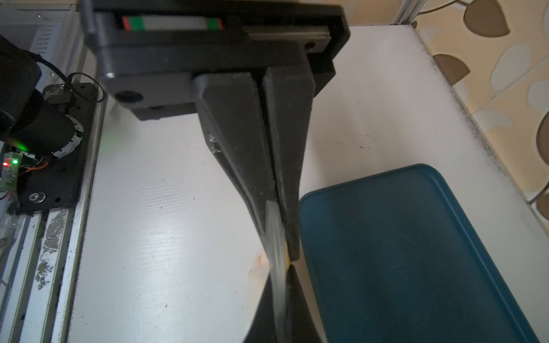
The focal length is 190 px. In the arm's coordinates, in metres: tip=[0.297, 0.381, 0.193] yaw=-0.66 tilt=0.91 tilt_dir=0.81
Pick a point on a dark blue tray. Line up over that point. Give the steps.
Dark blue tray: at (407, 279)
Where the gripper would land: (261, 270)
Gap right in the picture ≈ 0.202 m
Gap up in the picture ≈ -0.008 m
Picture right, in the arm's axes = (cos(yaw), sin(yaw)) = (cos(-0.66), sin(-0.66)) = (0.790, -0.613)
Picture up, in the arm's axes = (-sin(yaw), cos(yaw)) = (0.613, 0.790)
Move = gap right * picture right + gap up * picture up = 0.202 * (0.790, -0.613) + (-0.008) * (0.613, 0.790) = (0.155, -0.130) m
Target = tip + move = (0.297, 0.381) + (0.155, -0.130) = (0.452, 0.251) m
Distance to move = sqrt(0.155^2 + (-0.130)^2) = 0.202 m
Already lined up (within 0.02 m)? 0.202 >= 0.02, so no
